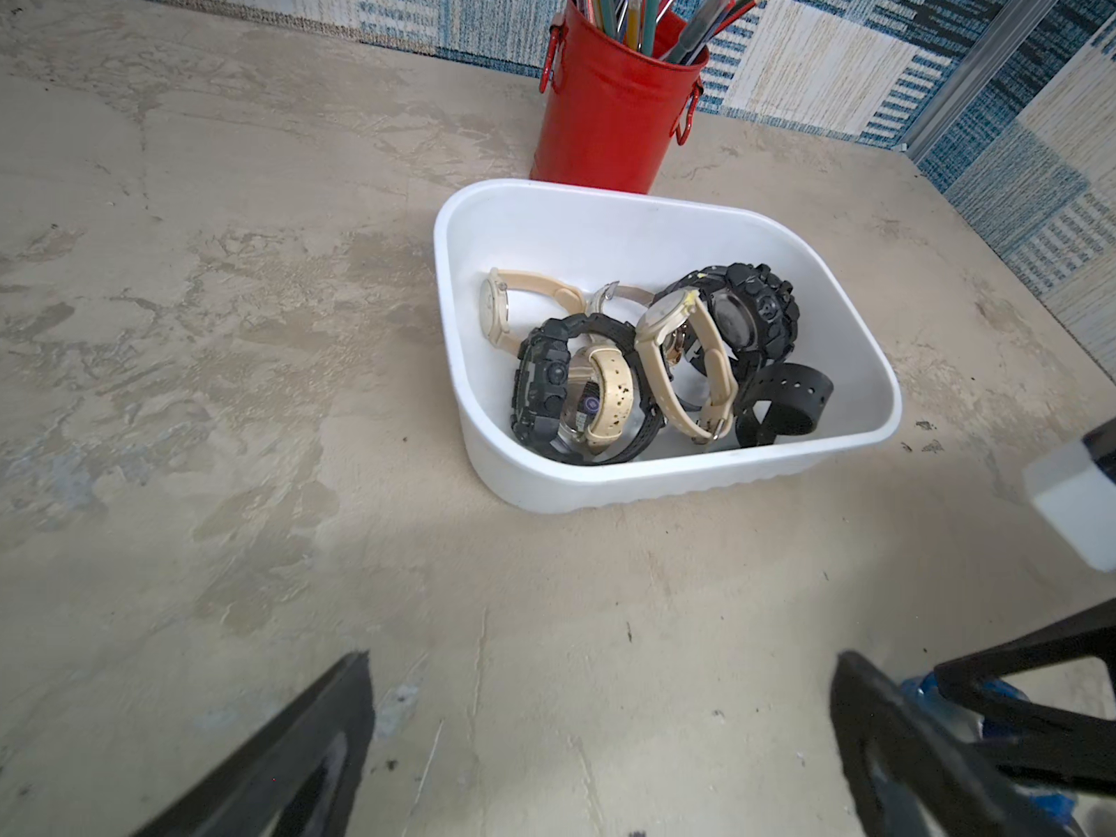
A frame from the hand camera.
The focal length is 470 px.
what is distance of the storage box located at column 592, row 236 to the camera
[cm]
about 27.6 centimetres
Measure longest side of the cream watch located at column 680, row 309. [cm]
about 7.2 centimetres
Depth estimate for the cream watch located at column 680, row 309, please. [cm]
about 22.7 centimetres
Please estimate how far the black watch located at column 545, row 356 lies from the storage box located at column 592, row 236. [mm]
about 102 millimetres
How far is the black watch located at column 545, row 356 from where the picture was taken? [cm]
about 20.7 centimetres
